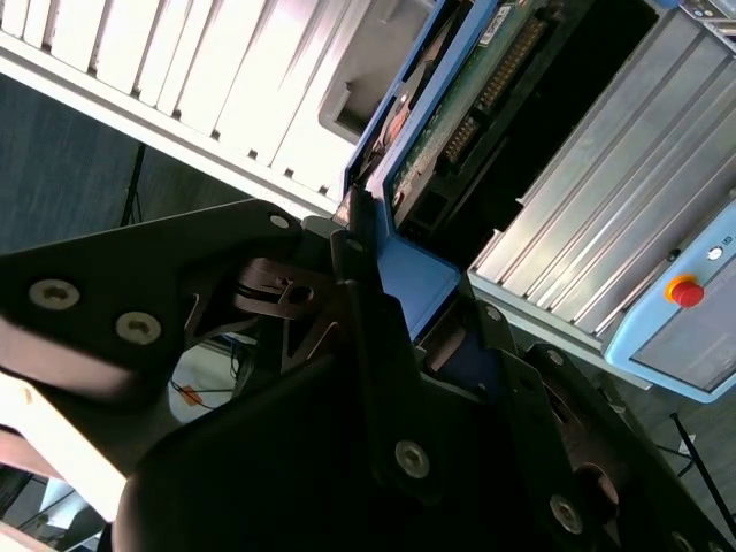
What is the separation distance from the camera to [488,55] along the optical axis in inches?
4.96

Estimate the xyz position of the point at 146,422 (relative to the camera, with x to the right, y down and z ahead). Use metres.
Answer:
(-0.033, 0.022, 0.068)

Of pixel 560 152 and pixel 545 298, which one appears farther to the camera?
pixel 545 298

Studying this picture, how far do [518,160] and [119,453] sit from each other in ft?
0.359

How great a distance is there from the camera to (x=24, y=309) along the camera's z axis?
6.3cm

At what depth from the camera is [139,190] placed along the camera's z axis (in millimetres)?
1312

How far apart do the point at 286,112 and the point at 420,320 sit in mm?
357

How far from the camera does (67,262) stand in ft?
0.239

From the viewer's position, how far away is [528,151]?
0.120 metres

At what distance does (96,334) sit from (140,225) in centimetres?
2.9

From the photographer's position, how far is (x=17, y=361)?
64mm

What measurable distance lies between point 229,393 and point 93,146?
0.836 meters

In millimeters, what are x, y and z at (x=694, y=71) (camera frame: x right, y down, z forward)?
(316, -195, 435)

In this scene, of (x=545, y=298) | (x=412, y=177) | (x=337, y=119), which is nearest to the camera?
(x=412, y=177)

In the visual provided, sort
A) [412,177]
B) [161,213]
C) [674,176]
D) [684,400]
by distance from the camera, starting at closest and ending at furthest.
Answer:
1. [412,177]
2. [674,176]
3. [161,213]
4. [684,400]

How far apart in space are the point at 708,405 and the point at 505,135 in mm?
2268

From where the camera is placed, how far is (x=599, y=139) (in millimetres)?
463

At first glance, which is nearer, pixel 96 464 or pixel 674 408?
pixel 96 464

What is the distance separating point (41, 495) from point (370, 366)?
230.1 centimetres

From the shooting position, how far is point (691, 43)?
0.422 meters

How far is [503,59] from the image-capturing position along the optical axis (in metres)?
0.116

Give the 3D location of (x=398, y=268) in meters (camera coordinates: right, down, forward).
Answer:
(0.009, -0.001, 0.132)

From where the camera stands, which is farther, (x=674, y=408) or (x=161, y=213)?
(x=674, y=408)
